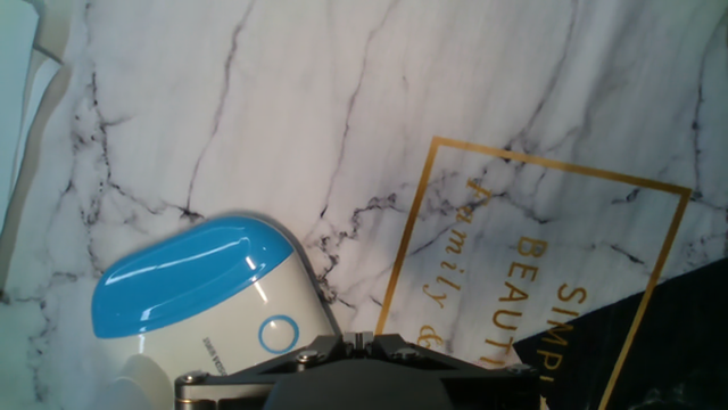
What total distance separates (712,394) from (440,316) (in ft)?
0.66

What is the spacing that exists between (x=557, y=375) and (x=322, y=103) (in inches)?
10.03

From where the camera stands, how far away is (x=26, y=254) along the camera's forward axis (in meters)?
0.38

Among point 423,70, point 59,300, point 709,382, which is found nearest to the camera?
point 423,70

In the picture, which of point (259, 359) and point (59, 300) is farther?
point (59, 300)

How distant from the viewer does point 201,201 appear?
1.202 feet

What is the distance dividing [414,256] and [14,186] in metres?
0.29

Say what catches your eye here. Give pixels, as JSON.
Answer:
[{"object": "blue ring button", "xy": [279, 335]}]

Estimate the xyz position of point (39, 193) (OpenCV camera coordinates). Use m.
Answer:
(-0.238, -0.005, 0.374)

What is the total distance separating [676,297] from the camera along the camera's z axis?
355 millimetres

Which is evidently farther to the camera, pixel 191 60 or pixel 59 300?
pixel 59 300

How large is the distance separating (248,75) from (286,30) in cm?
4.0

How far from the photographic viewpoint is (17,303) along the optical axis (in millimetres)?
390

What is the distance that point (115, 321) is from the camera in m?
0.35

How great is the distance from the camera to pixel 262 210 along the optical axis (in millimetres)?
365

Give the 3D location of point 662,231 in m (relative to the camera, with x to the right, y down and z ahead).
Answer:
(0.198, 0.021, 0.348)

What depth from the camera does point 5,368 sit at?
0.40 m

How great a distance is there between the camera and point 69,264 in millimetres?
382
